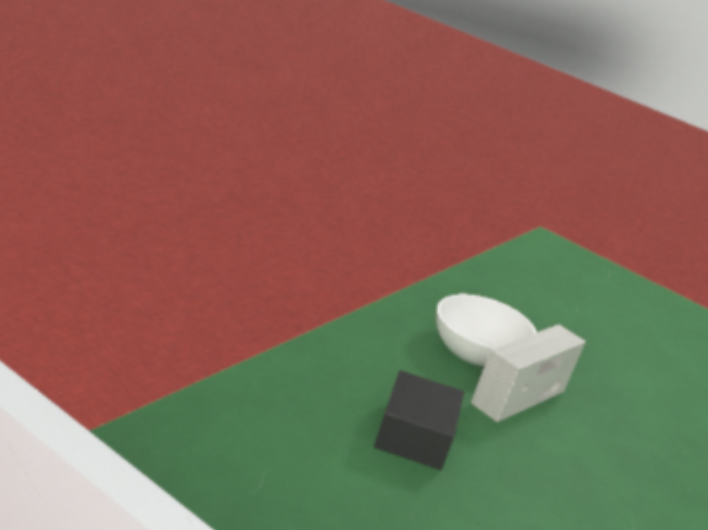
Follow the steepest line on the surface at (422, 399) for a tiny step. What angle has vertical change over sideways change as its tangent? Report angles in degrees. Approximately 0 degrees.
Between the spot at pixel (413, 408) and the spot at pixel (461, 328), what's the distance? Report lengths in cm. Approximately 21 centimetres.
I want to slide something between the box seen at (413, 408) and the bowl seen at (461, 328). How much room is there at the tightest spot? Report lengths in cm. Approximately 8 centimetres.
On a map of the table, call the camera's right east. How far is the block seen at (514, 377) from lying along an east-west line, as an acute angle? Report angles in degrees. Approximately 45 degrees.
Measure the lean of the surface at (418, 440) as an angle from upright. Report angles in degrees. Approximately 0 degrees.
